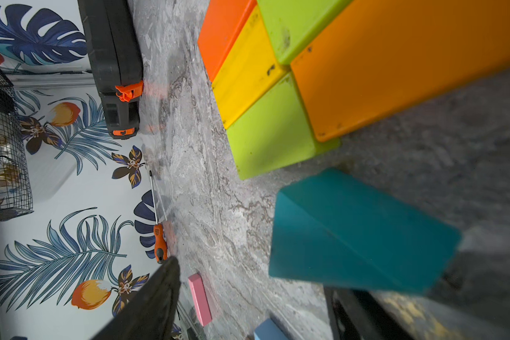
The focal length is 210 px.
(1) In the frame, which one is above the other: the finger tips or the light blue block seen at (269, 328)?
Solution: In the frame, the finger tips are above the light blue block seen at (269, 328).
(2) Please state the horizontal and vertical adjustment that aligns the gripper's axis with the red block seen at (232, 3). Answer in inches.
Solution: Move 0.4 inches left and 3.9 inches up.
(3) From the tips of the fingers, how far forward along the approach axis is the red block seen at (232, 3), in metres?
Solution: Around 0.050 metres forward.
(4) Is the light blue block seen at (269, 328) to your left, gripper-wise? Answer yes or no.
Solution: No
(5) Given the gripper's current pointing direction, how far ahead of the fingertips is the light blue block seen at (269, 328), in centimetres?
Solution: 1.6 centimetres ahead.
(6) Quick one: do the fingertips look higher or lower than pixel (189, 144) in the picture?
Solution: In the picture, the fingertips appear lower than pixel (189, 144).
